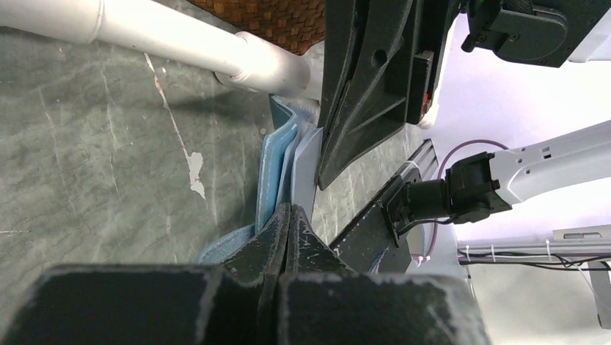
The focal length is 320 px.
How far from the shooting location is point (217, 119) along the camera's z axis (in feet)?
0.804

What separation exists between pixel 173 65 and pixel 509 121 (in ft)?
2.265

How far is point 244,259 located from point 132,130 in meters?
0.147

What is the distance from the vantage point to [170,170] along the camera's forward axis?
0.206 meters

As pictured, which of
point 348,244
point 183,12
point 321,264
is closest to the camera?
point 321,264

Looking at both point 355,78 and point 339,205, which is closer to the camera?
point 355,78

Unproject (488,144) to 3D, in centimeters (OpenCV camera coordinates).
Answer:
(40.7, -6.2, 70.2)

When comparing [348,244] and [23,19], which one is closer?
[23,19]

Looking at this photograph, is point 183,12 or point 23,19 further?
point 183,12

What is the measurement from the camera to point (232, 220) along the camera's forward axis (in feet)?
0.784

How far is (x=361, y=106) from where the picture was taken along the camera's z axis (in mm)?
181

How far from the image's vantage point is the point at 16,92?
14.9cm

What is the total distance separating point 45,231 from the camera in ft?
0.486

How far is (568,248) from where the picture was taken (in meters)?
0.670

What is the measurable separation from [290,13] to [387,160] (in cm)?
30.9

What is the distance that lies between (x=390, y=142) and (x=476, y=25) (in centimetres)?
31.8

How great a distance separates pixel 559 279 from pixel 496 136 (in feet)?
1.532

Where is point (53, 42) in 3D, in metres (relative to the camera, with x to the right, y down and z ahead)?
(-0.132, -0.068, 0.165)

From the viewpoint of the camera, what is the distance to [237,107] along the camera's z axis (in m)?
0.265

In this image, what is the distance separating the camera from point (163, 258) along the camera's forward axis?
0.191m

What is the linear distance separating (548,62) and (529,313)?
0.921 meters

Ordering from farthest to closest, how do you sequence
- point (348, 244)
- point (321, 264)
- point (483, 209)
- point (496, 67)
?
point (496, 67) > point (483, 209) > point (348, 244) > point (321, 264)

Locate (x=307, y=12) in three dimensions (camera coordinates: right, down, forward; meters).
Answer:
(0.002, -0.139, 0.273)
